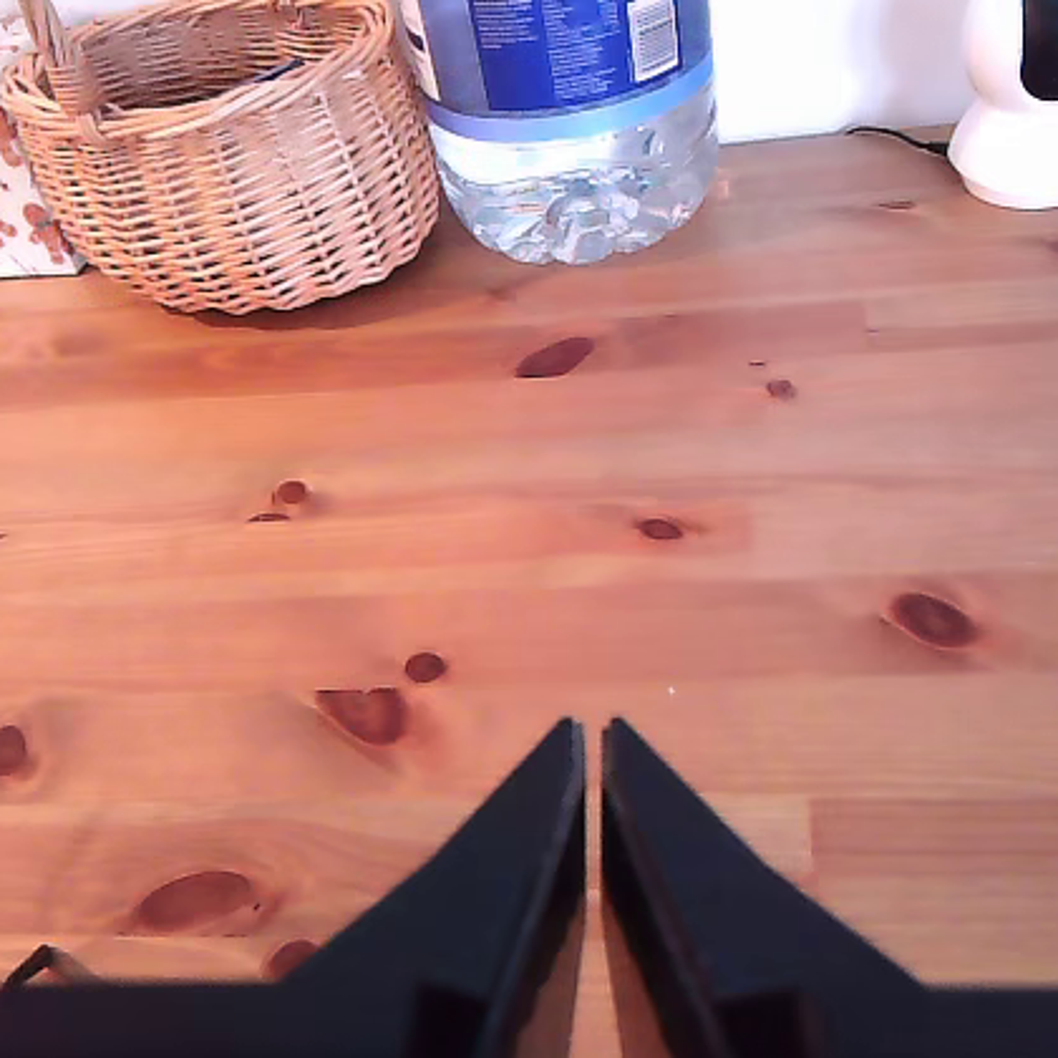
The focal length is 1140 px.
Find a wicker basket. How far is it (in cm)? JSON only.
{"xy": [220, 144], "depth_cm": 54.6}
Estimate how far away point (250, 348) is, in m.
0.606
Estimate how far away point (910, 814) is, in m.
0.339
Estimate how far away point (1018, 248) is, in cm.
58.1
